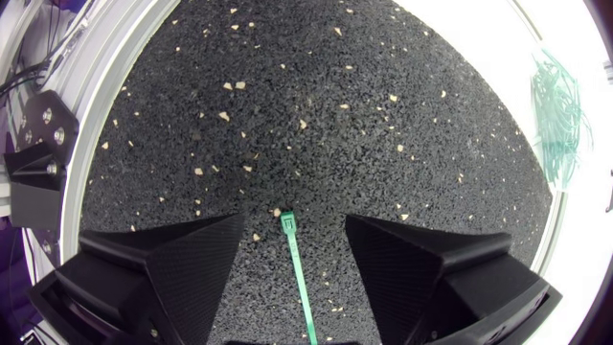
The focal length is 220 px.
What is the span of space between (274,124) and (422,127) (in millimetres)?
109

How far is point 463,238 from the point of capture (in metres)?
0.051

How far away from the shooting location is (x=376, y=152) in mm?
140

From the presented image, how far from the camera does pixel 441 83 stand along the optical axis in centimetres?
14.5

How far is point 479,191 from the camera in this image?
0.148m

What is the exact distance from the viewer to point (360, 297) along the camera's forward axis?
139mm

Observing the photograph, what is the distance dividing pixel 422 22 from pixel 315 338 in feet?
0.958

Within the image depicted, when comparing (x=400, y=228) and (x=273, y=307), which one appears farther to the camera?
(x=273, y=307)

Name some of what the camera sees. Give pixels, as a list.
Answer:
- tie [299, 287]

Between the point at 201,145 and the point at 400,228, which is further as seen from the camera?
the point at 201,145

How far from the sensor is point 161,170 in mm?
129

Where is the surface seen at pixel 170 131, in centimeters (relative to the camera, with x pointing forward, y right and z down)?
(12.9, -8.6, -2.0)

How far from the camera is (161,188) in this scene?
0.421 feet

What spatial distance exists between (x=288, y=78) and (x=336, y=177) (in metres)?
0.072

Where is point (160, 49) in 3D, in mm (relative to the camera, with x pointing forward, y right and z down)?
(128, -106, -87)

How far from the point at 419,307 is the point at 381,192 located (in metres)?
0.096

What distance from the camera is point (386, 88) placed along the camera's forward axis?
0.141 meters
